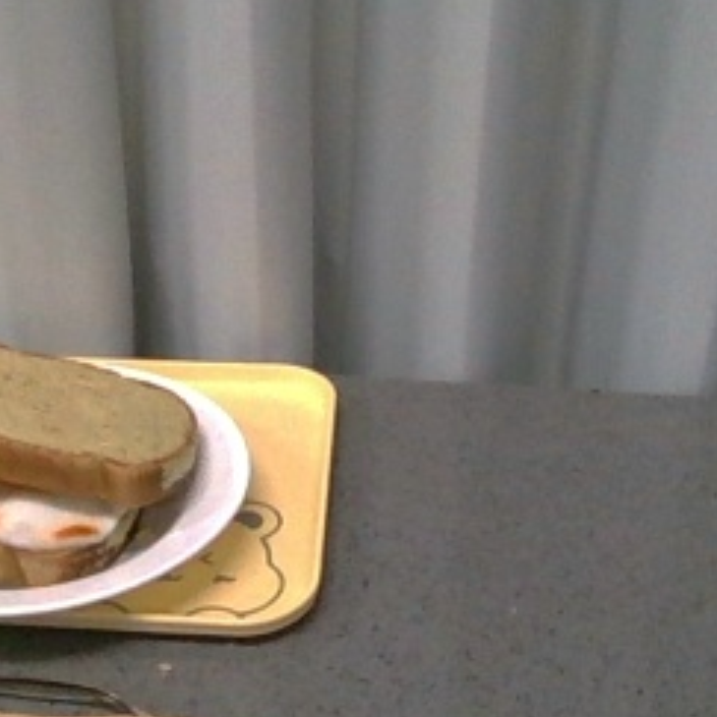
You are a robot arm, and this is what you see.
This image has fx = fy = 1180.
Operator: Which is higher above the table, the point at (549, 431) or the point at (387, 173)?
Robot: the point at (387, 173)
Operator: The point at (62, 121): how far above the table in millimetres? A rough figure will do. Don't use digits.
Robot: one hundred fifty-five millimetres
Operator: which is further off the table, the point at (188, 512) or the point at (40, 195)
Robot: the point at (40, 195)
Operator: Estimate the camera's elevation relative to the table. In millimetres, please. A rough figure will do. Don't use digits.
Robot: three hundred forty-four millimetres
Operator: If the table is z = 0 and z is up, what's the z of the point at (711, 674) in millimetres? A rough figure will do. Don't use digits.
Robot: zero millimetres
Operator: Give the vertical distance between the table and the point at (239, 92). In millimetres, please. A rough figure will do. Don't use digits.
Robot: one hundred seventy-two millimetres
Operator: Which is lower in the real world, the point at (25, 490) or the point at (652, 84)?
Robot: the point at (25, 490)
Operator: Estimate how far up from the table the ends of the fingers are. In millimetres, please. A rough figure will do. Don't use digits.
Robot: two hundred seventy-four millimetres
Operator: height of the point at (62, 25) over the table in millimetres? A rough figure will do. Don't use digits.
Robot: two hundred six millimetres
